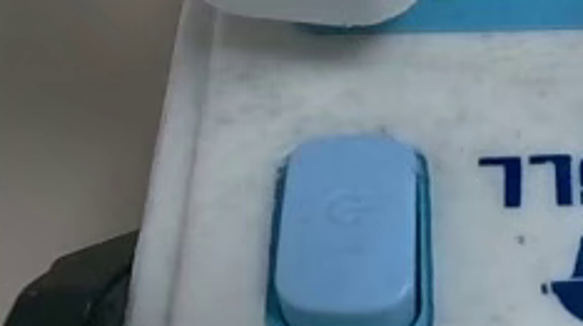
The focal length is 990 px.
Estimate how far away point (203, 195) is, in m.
0.084
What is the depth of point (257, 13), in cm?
8.9
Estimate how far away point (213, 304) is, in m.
0.078
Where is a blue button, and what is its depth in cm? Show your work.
Pixel: (347, 215)
Edge pixels: (277, 238), (417, 238)
Size in the image = 417 - 277 = 140 px
Physical size ≈ 1.1 cm
Depth = focal length * physical size / size in the image = 990 * 1.1 / 140 = 7.8 cm
